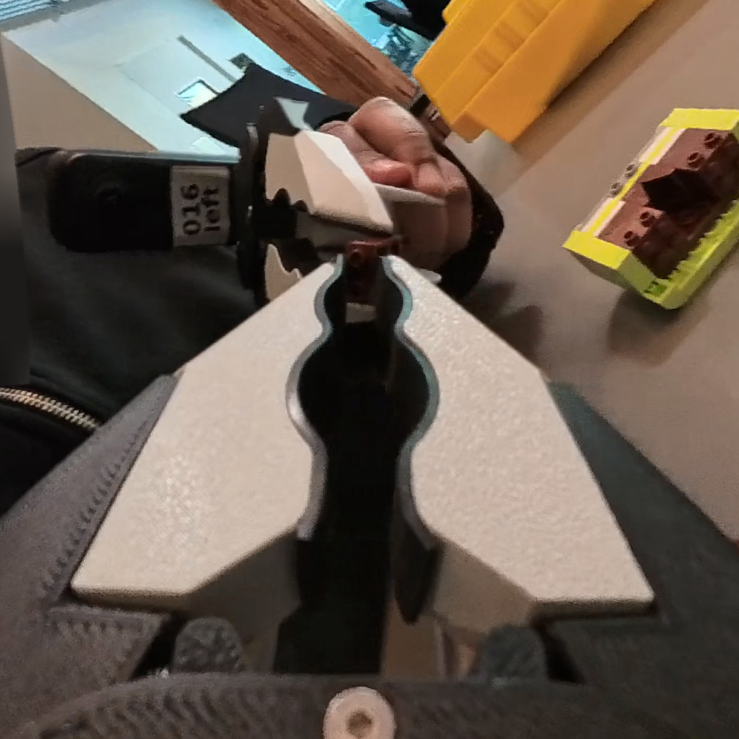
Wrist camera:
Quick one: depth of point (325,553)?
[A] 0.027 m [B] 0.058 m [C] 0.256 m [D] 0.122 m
[C] 0.256 m

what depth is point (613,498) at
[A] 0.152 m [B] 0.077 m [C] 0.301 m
[B] 0.077 m

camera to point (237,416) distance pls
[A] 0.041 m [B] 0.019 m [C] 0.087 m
[C] 0.087 m

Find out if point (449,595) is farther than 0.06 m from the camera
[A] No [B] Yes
[B] Yes

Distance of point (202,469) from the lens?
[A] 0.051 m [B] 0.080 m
[B] 0.080 m

